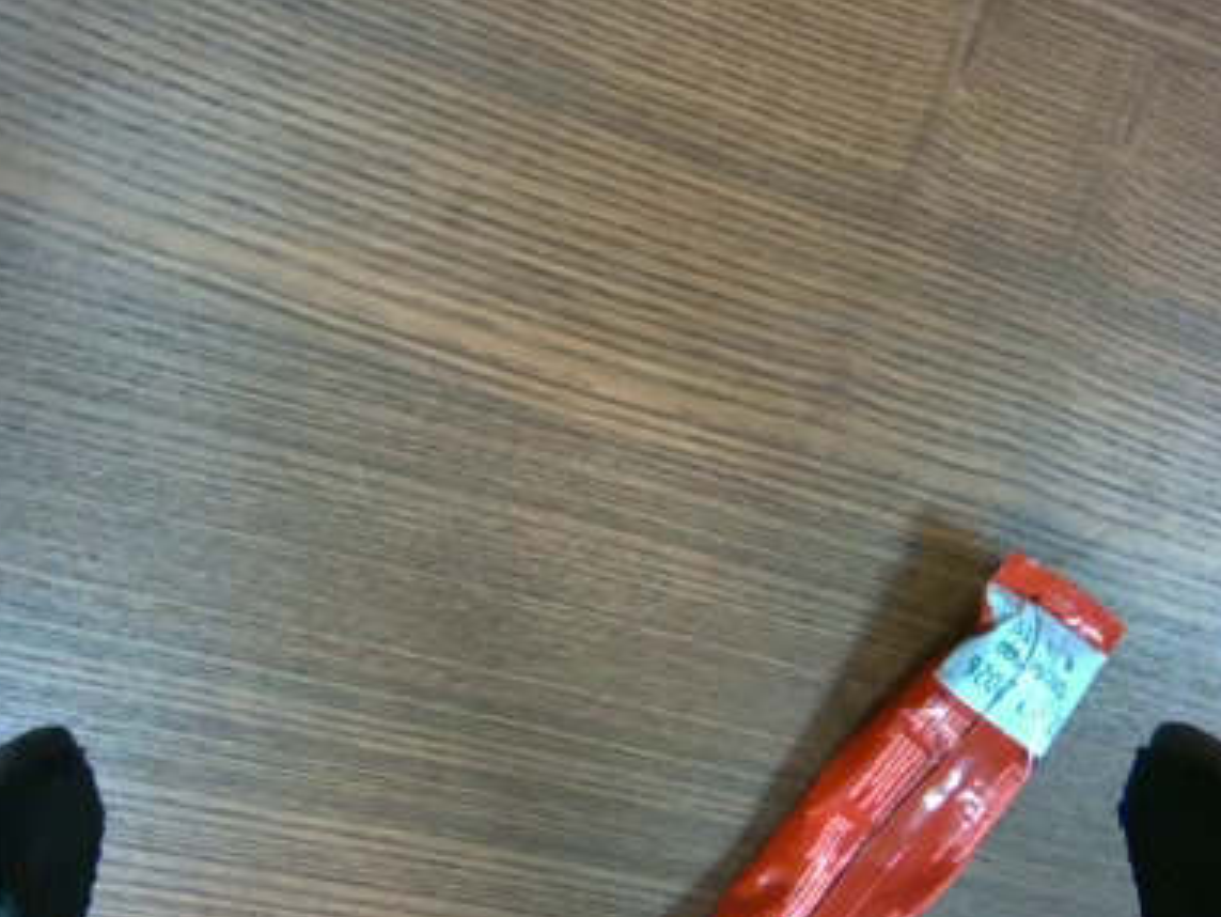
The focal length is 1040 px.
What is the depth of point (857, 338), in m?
0.20
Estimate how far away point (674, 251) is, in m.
0.19
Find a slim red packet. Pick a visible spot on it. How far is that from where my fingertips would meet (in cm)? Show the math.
Where the fingertips would meet: at (610, 784), depth ≈ 9.5 cm
Slim red packet: at (882, 832), depth ≈ 19.7 cm
Ahead = object depth − fingertip depth = 19.7 − 9.5 = 10.2 cm
Right of the fingertips ≈ 5.1 cm
Down from the fingertips ≈ 4.5 cm
Distance = √(ahead² + right² + down²) = √(10.2² + 5.1² + 4.5²) = 12.3 cm
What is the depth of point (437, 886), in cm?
19.8
